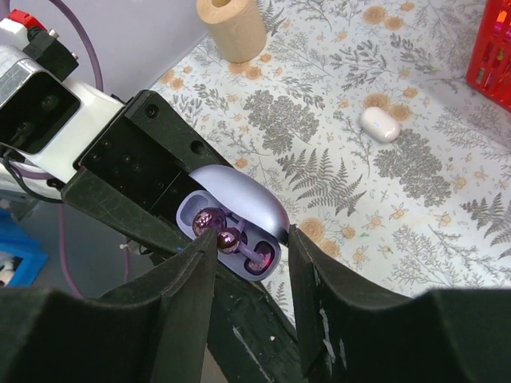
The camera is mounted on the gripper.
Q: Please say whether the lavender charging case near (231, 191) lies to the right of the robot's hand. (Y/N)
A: N
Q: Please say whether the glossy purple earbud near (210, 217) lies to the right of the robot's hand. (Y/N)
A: N
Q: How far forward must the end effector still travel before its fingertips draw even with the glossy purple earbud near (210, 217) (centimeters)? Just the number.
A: 1.5
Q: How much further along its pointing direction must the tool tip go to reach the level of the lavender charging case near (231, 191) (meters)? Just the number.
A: 0.018
